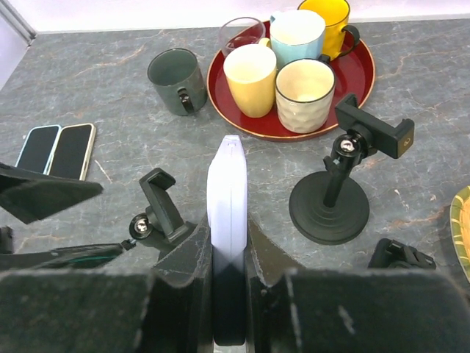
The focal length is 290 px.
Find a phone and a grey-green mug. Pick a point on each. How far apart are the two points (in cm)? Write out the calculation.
Phone: pixel (72, 154), depth ≈ 54.4 cm
Grey-green mug: pixel (173, 73), depth ≈ 53.3 cm
Gap in the image plane ≈ 24.7 cm
Depth gap = 54.4 − 53.3 = 1.1 cm
Distance = √(gap in the image plane² + depth gap²) = √(24.7² + 1.1²) = 24.7 cm
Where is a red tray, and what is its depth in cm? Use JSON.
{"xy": [355, 69], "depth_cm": 52.7}
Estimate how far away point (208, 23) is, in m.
0.681
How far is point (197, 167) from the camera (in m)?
0.496
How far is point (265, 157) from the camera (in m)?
0.481
